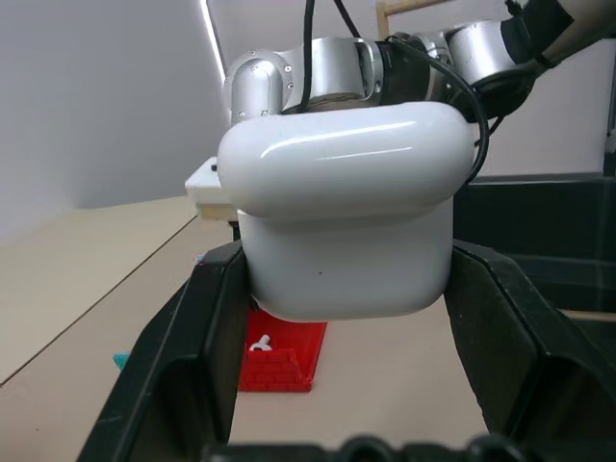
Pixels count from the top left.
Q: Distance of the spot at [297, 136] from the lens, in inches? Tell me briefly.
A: In camera coordinates, the spot at [297, 136] has a depth of 2.8 inches.
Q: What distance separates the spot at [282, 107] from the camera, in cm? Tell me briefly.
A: The depth of the spot at [282, 107] is 28.4 centimeters.
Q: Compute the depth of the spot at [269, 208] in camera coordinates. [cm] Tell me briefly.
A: The depth of the spot at [269, 208] is 7.5 centimeters.
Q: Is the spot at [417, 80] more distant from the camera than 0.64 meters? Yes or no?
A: No
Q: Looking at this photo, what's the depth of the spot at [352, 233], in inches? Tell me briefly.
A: The range from the camera to the spot at [352, 233] is 3.3 inches.
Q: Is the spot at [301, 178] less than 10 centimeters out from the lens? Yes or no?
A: Yes
